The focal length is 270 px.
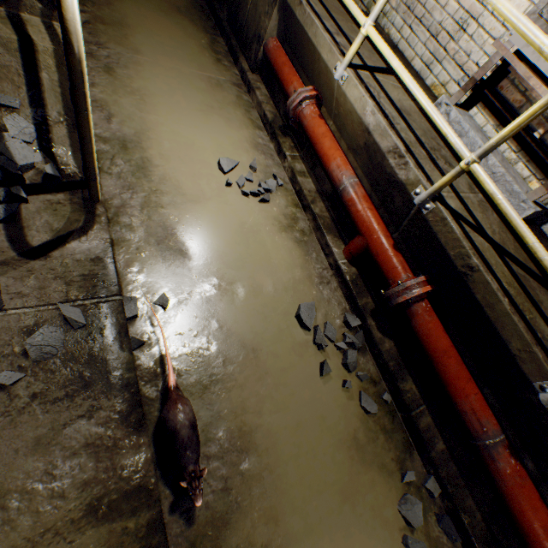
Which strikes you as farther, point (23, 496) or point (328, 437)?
point (328, 437)

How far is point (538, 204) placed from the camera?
2.22 metres

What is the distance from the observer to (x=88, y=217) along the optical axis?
5.26 feet

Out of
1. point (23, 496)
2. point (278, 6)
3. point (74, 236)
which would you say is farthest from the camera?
point (278, 6)

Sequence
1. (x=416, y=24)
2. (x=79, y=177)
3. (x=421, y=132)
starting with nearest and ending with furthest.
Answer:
1. (x=79, y=177)
2. (x=421, y=132)
3. (x=416, y=24)

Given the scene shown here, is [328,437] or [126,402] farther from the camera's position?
[328,437]

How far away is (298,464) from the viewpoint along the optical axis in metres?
1.60

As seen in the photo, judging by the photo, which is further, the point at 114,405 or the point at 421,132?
the point at 421,132

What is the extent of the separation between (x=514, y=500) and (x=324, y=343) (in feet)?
4.43

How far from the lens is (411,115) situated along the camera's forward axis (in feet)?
7.40

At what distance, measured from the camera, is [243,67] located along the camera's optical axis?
321 cm

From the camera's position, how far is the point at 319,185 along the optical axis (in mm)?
2688

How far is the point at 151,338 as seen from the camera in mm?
1573

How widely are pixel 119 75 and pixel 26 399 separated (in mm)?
2646

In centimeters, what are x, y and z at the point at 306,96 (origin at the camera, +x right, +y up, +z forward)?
(29, 163, 251)

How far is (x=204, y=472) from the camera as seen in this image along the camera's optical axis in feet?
4.04

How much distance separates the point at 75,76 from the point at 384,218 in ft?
6.87

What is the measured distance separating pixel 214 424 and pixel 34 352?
3.02ft

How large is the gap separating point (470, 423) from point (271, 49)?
146 inches

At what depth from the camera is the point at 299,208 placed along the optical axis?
105 inches

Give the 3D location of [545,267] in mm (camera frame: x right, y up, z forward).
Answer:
(1293, 31, 1303)

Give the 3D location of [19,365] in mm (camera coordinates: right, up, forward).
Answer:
(-1083, -388, 1165)

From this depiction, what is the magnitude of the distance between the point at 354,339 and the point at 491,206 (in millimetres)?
1453
